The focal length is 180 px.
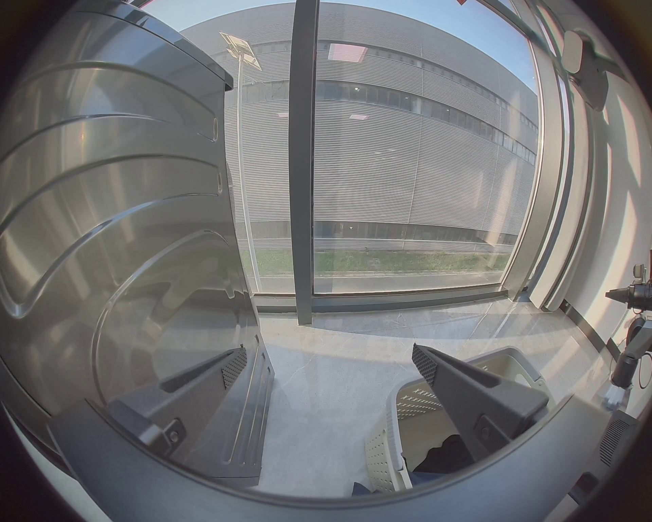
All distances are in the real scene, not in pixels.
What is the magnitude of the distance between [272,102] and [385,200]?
0.587 metres

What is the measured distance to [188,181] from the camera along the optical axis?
17.0cm

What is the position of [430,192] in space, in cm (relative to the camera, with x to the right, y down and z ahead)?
(47.3, -31.2, 70.0)

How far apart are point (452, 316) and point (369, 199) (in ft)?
2.547

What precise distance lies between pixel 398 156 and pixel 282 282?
2.557ft

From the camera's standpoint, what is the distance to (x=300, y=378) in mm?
568

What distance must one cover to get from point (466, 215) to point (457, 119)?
47.9cm

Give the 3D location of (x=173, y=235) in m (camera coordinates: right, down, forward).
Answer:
(-0.165, -0.028, 0.154)

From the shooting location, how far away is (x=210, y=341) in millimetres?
216

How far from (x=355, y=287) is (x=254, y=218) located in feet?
1.953

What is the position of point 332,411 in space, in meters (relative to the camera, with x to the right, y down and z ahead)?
(0.024, 0.485, 0.463)

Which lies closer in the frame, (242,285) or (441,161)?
(242,285)

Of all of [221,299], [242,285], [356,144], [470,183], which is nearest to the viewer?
[221,299]

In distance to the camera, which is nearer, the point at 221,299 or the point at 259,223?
the point at 221,299

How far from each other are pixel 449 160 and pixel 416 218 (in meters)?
0.315

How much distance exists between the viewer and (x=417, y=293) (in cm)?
94.2

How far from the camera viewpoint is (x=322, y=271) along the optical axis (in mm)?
862

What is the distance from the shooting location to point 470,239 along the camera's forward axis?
2.709 feet

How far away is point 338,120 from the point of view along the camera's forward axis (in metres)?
0.555

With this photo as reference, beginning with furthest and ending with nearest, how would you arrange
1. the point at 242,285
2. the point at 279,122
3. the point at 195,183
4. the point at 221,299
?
the point at 279,122
the point at 242,285
the point at 221,299
the point at 195,183

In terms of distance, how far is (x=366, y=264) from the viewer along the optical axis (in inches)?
33.78

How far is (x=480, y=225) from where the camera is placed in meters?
0.785

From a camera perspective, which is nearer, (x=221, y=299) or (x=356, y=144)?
(x=221, y=299)
